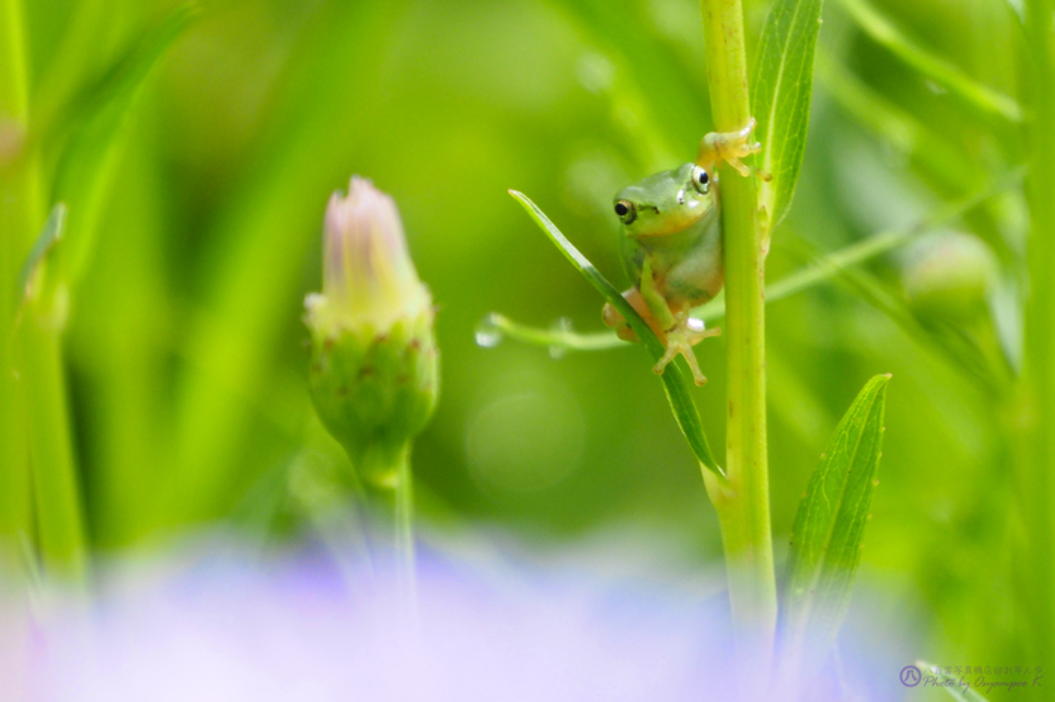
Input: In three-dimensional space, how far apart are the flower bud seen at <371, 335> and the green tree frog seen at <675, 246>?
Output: About 3.5 centimetres apart.
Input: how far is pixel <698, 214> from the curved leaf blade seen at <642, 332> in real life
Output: Just about 0.9 centimetres.
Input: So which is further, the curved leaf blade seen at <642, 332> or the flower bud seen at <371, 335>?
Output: The more distant is the flower bud.
